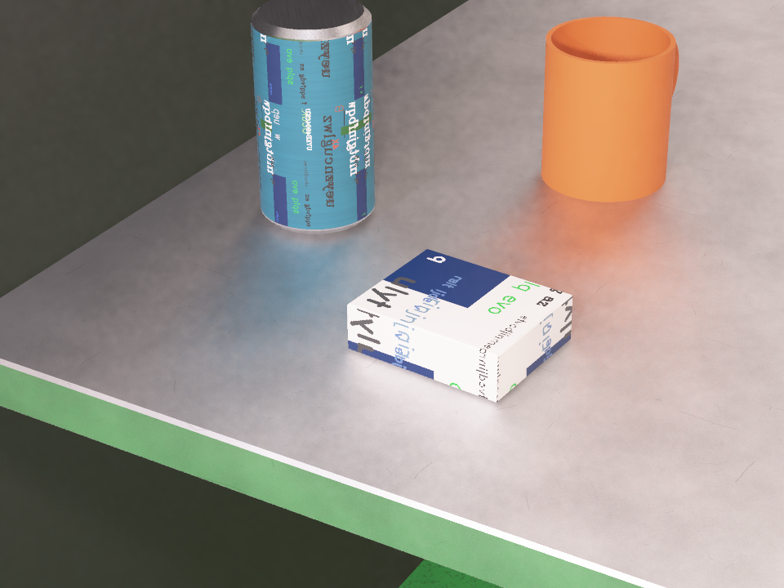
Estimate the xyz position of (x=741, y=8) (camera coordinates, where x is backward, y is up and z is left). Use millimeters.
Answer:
(-1273, 212, -260)

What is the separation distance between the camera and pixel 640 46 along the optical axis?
1018 mm

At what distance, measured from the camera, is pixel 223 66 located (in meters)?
1.281

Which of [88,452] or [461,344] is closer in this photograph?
[461,344]

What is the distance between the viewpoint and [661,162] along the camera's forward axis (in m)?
1.004

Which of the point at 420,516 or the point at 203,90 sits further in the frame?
the point at 203,90

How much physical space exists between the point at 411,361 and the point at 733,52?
1.553 ft

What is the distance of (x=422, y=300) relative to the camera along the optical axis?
2.777ft

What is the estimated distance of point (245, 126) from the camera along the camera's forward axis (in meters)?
1.327

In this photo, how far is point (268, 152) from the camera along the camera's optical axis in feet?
3.119

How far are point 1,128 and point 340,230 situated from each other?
256mm

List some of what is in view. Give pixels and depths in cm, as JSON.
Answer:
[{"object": "box", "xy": [460, 323], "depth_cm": 82.7}]

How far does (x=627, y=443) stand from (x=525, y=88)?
417mm

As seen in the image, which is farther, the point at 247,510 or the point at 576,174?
the point at 247,510

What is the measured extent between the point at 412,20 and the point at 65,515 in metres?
0.549

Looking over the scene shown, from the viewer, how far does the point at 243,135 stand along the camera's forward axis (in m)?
1.328

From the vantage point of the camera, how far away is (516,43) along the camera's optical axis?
1.217 metres

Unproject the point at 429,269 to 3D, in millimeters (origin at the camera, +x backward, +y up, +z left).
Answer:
(-875, 13, -19)
